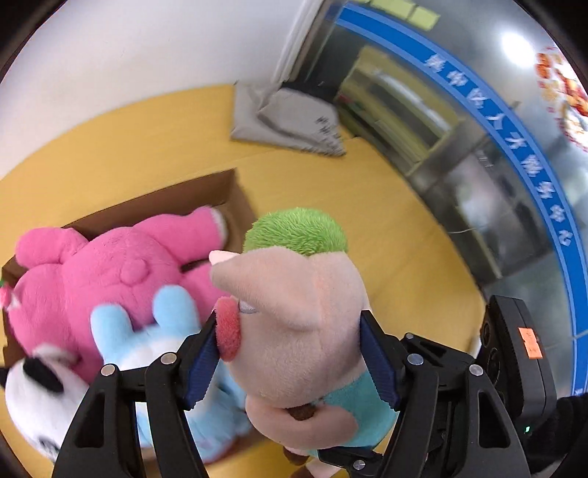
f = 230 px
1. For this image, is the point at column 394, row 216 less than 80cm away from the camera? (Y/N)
Y
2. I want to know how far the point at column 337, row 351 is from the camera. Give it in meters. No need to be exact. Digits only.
0.10
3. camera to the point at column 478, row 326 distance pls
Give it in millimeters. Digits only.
508
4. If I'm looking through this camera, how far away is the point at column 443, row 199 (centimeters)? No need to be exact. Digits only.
59
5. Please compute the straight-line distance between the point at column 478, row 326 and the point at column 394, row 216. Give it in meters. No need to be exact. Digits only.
0.47
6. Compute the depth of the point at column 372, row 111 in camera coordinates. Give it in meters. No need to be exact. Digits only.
0.63
